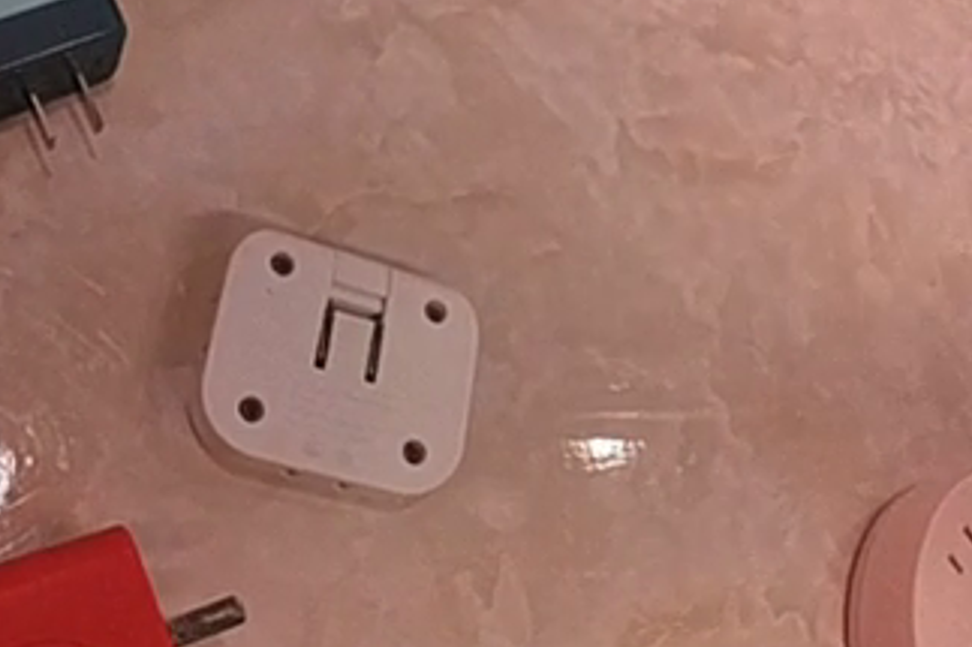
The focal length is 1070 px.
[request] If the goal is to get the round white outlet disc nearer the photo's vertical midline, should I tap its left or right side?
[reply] right
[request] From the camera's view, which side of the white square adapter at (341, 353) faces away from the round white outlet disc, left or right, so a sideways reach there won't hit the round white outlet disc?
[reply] left
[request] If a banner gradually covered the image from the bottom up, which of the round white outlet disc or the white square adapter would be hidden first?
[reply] the round white outlet disc
